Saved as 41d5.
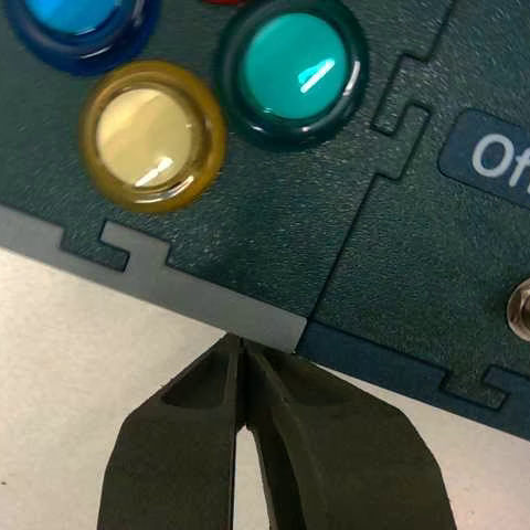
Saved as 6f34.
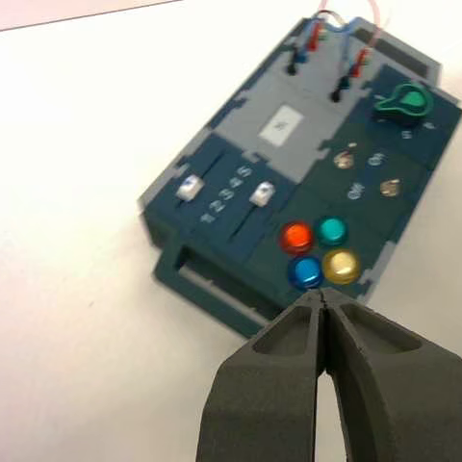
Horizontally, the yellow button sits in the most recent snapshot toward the right.
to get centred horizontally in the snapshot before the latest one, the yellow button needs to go right.
